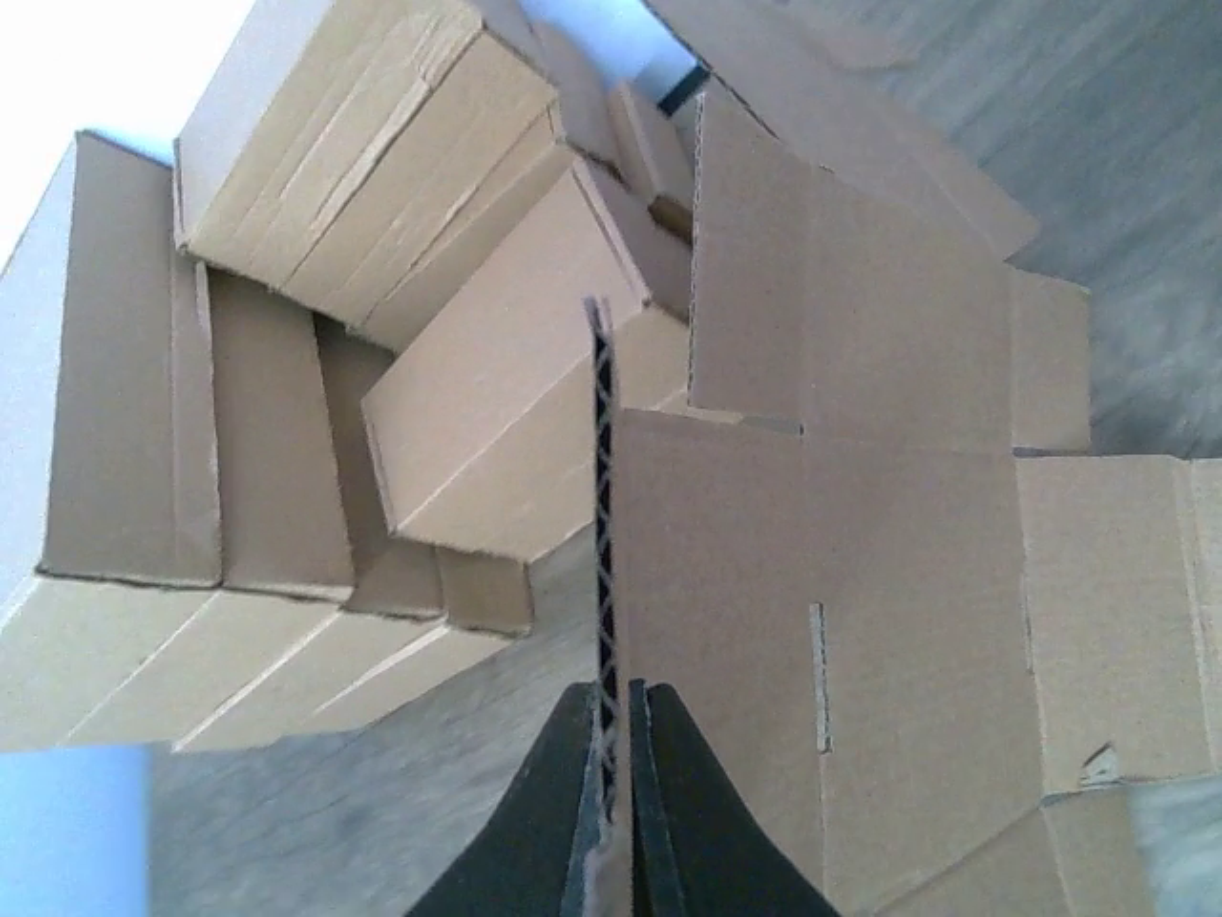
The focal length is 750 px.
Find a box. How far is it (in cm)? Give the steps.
Pixel: (482, 425)
Edge pixels: (408, 535), (674, 237)
Apparent size = √((674 - 408)² + (535 - 237)²) = 399 px
True size ≈ 19.6 cm
Distance from the camera = focal length × true size / apparent size = 750 × 19.6 / 399 = 36.8 cm
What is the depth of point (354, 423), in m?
0.417
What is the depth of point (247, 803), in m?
0.607
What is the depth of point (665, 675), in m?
0.111
